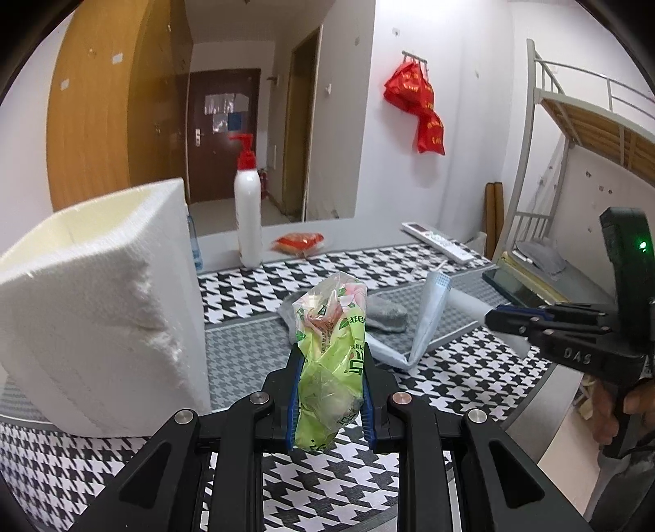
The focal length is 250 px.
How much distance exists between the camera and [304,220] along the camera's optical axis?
7.483ft

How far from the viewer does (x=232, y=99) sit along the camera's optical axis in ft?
8.82

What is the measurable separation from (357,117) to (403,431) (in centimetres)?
155.7

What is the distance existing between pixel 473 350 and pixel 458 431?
0.24 m

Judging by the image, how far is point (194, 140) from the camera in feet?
9.17

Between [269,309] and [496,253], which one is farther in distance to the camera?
[496,253]

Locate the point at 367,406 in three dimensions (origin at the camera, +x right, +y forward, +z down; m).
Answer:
(0.013, 0.081, 0.043)

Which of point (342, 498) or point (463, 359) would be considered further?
point (463, 359)

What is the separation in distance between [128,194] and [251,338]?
20.1 centimetres

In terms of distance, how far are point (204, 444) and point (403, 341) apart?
24.3 cm

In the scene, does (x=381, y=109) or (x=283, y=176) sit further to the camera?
(x=283, y=176)

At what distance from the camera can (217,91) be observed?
8.278 ft

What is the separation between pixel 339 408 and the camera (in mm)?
89

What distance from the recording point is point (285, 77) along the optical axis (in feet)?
7.09

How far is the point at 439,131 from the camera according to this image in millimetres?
1263

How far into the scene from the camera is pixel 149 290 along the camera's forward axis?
95mm

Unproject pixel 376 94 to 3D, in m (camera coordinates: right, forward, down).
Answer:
(0.262, 1.098, -1.065)

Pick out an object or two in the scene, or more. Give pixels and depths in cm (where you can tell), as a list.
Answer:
- wooden wardrobe [98, 107]
- red bag [416, 102]: 109.5 cm
- metal bunk bed [573, 123]
- white foam box [102, 307]
- crumpled green plastic packet [332, 360]: 10.0 cm
- black-and-white houndstooth cloth [471, 381]: 22.3 cm
